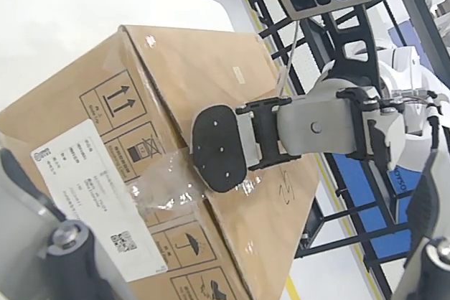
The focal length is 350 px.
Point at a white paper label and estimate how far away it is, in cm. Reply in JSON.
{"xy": [82, 179], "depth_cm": 26.4}
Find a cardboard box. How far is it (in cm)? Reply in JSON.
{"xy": [108, 120], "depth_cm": 24.4}
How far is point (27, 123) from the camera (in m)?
0.27
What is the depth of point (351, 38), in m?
0.28
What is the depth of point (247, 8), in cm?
317.4
